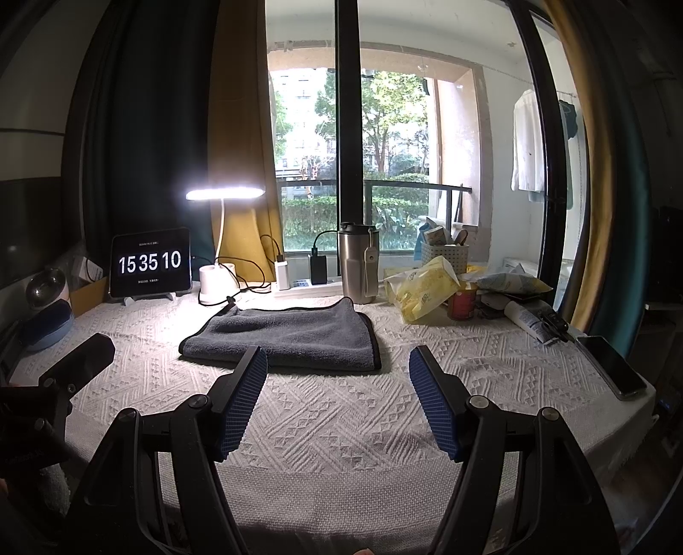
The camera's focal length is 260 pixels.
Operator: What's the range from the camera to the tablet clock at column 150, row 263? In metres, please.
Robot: about 0.565 metres
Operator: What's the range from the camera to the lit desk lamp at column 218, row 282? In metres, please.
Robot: about 0.582 metres
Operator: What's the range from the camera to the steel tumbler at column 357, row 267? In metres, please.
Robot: about 0.533 metres
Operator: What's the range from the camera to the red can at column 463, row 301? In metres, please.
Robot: about 0.439 metres
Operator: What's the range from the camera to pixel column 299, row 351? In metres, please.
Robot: about 0.336 metres
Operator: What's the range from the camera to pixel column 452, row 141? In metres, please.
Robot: about 2.297 metres
